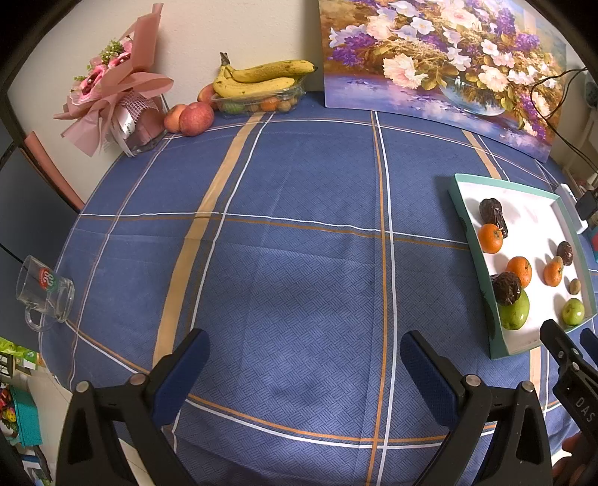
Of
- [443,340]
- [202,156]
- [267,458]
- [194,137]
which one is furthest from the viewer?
[194,137]

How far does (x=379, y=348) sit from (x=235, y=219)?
0.708 feet

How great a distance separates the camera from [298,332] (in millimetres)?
205

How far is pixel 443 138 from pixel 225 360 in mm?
478

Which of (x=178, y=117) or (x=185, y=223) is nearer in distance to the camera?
(x=185, y=223)

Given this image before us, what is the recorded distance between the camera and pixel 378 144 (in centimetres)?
30.9

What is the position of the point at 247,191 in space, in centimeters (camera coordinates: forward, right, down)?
(28.9, -7.4, -9.4)

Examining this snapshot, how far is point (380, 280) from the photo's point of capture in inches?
8.63

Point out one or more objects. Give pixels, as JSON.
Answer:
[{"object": "glass mug", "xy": [44, 295]}, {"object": "flower painting", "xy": [441, 62]}, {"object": "pink bouquet", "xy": [113, 89]}]

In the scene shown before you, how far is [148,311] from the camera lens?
8.89 inches

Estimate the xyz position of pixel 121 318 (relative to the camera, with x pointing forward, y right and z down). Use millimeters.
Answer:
(224, -236, 73)

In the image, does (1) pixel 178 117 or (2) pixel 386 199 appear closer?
(2) pixel 386 199

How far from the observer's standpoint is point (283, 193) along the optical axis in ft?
0.92

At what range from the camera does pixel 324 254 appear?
23.7cm

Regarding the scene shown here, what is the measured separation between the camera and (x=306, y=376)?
7.31 inches

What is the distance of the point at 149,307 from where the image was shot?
0.749ft

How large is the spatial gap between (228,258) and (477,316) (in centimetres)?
28.3

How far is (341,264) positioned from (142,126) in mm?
507
